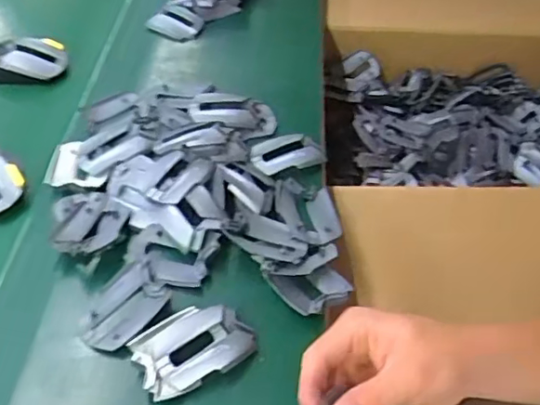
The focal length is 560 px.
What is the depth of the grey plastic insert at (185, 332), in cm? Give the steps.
Endpoints: (142, 388), (251, 328)
Real size ≈ 10.5 cm
Size in the image = √((251 − 142)² + (388 − 328)²) = 124 px
Distance from the camera = focal length × real size ÷ size in the image = 560 × 10.5 ÷ 124 = 47.4 cm
